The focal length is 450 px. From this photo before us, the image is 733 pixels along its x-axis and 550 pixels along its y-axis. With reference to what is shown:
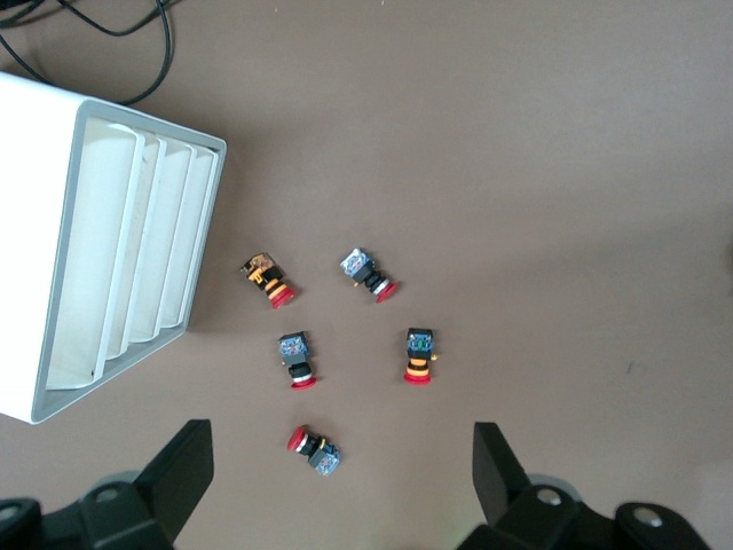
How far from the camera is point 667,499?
66.1 cm

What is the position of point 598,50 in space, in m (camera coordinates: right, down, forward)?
(0.290, -0.291, 0.559)

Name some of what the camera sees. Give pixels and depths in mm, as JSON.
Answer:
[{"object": "red push-button", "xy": [313, 447], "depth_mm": 664}]

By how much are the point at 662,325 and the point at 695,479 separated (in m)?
0.25

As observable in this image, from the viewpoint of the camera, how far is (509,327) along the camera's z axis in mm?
629

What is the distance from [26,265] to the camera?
0.35 metres

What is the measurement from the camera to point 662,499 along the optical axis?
662 mm

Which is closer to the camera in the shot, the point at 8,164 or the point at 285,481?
the point at 8,164

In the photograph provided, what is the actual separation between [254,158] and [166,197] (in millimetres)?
143

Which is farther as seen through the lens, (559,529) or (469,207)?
(469,207)

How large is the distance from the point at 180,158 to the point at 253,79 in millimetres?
161

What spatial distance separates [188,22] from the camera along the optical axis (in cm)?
58.0

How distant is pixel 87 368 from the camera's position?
0.43 meters

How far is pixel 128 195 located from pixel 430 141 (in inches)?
14.51

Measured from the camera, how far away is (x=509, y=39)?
0.56 meters

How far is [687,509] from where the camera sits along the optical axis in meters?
0.66

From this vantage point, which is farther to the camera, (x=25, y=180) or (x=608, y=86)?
(x=608, y=86)

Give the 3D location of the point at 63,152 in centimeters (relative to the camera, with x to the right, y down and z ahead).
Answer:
(-23.1, -9.6, 33.1)
